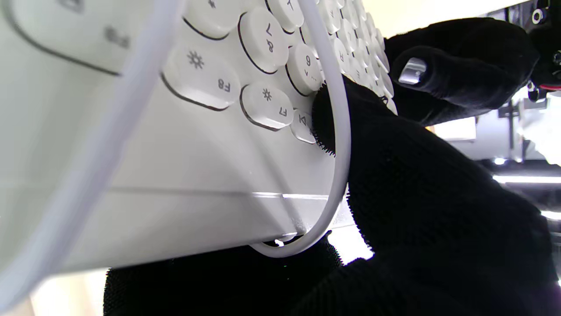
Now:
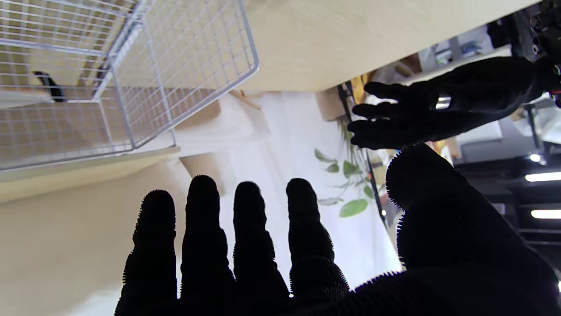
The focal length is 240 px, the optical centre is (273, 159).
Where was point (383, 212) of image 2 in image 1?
hidden
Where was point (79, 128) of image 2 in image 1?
hidden
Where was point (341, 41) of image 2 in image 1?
out of view
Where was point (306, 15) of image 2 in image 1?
out of view
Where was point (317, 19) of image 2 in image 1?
out of view
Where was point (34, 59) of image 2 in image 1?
out of view
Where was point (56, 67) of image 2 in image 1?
out of view
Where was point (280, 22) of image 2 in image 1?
out of view
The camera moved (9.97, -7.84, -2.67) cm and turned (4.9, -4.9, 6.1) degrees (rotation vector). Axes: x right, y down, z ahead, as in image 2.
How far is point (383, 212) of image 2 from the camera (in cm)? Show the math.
In image 1: hidden, so can't triangulate
Depth by eye ~ 115.1 cm
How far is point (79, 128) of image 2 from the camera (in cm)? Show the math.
In image 1: hidden, so can't triangulate
Depth by eye ~ 42.6 cm
